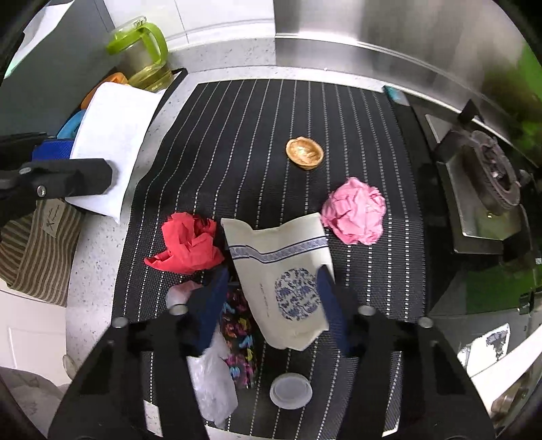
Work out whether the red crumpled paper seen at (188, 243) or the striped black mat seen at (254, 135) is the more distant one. The striped black mat
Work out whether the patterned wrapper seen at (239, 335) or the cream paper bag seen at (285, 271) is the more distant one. The cream paper bag
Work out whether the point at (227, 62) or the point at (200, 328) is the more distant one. The point at (227, 62)
